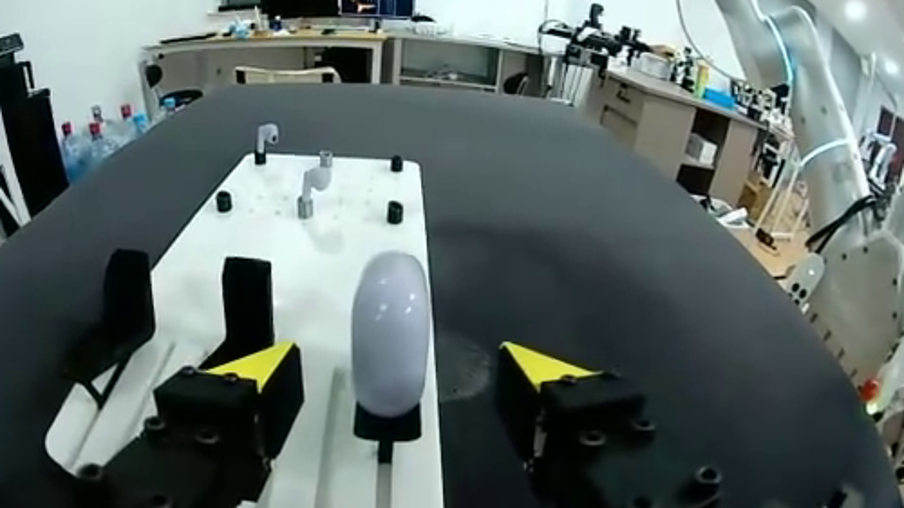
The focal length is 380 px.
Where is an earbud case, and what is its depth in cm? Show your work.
Location: (391, 326)
Opposite edges: (351, 335), (429, 335)
Apparent size = 429 − 351 = 78 px
Physical size ≈ 2.2 cm
Distance from the camera = focal length × physical size / apparent size = 380 × 2.2 / 78 = 10.7 cm
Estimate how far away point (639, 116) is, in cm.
150.7
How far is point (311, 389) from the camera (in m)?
0.137
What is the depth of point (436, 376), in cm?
15.6
